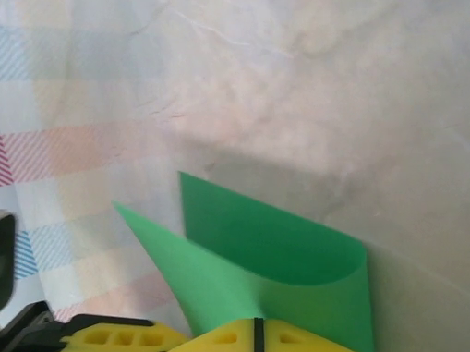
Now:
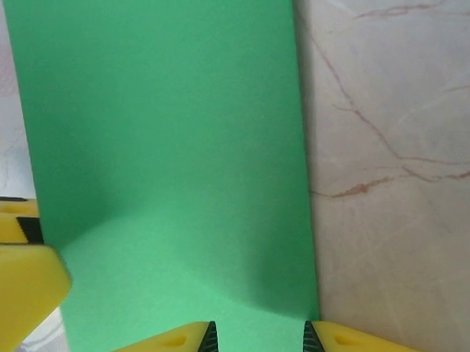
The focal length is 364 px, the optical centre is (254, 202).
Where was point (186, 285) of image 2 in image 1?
out of view
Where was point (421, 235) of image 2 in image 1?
out of view
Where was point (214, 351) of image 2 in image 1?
on the gripper
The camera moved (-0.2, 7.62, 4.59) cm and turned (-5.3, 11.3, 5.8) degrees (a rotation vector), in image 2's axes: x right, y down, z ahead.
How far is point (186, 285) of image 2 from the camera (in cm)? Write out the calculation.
In image 1: out of view, so can't triangulate
Estimated depth ≈ 10.8 cm
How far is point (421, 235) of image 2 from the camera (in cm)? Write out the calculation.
In image 1: out of view, so can't triangulate
Estimated depth ≈ 6.8 cm
